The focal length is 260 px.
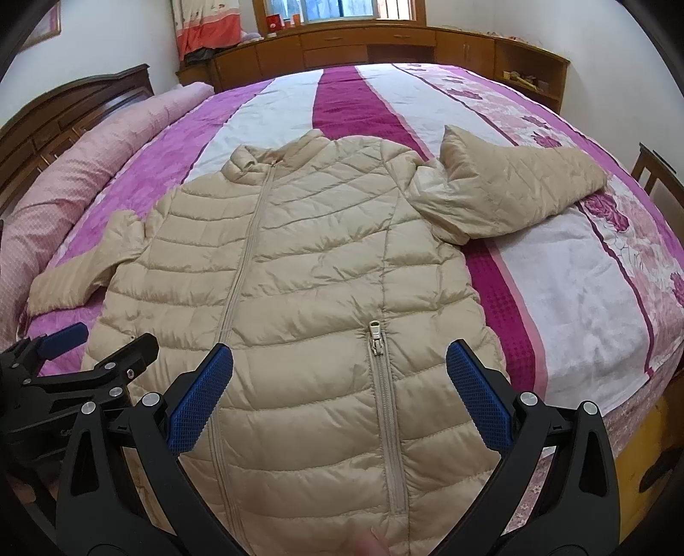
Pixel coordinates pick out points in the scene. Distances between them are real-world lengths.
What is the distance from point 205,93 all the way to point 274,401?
5.766 feet

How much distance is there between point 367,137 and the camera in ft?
1.120

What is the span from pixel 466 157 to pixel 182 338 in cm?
34.1

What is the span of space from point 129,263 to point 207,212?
0.137 meters

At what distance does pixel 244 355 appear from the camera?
0.180 m

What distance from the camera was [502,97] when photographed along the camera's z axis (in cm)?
60.9

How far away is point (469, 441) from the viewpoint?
0.132 meters

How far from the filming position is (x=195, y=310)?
0.712 feet

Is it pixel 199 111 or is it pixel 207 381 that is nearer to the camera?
pixel 207 381

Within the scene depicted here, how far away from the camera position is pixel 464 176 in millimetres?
243

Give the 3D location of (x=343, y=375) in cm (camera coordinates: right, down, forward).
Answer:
(0.3, 6.9, 16.5)

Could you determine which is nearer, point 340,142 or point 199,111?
point 340,142

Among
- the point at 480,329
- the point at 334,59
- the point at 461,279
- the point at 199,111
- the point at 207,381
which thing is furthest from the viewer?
the point at 334,59

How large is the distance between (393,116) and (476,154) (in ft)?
1.017

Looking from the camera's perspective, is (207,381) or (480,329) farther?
(480,329)

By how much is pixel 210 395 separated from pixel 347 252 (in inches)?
6.84

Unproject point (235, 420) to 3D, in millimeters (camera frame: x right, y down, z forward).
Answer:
(-73, 104, 152)

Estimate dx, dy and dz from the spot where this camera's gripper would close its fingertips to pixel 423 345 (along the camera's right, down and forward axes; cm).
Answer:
(5.8, 1.4, 4.0)

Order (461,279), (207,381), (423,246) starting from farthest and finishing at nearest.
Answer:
(423,246)
(461,279)
(207,381)

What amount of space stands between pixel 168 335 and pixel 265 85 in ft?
4.544

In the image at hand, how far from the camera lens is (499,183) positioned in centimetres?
23.4

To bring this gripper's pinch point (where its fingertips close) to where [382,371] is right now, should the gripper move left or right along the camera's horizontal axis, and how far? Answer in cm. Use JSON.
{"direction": "right", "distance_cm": 2.9}

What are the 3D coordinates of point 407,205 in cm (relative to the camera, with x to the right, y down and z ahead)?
(7.3, -7.2, 26.3)

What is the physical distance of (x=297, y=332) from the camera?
0.616 feet

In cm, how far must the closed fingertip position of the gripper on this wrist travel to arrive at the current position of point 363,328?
5.9

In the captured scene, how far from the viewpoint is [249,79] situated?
65.53 inches

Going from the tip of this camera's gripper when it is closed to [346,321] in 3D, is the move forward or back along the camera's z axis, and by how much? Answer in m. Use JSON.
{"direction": "forward", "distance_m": 0.060}
